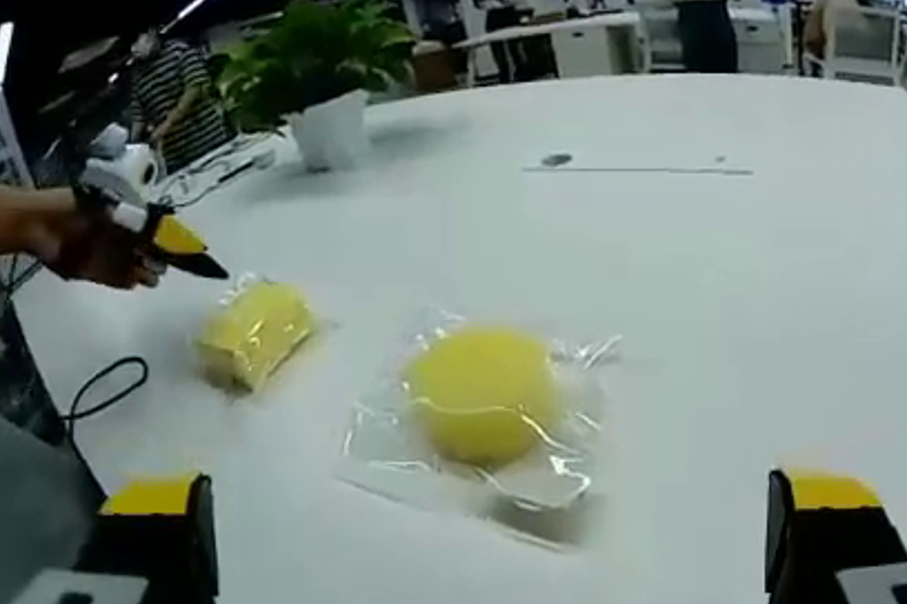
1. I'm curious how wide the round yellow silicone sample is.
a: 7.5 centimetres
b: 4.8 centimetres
a
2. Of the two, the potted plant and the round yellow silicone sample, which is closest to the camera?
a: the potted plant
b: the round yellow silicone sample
b
